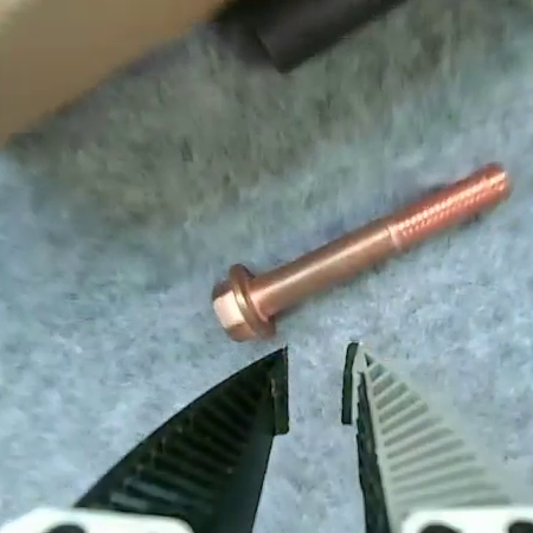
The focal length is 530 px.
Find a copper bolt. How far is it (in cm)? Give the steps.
Pixel: (350, 255)
Edges: (219, 320), (475, 170)
Apparent size = sqrt((475 - 219)^2 + (320 - 170)^2) = 297 px
Actual size: about 7.1 cm
Distance from the camera = focal length * actual size / apparent size = 530 * 7.1 / 297 = 12.7 cm
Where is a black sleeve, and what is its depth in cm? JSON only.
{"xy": [303, 24], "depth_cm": 10.4}
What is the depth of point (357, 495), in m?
0.163
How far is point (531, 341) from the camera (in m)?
0.142
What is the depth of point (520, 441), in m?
0.154
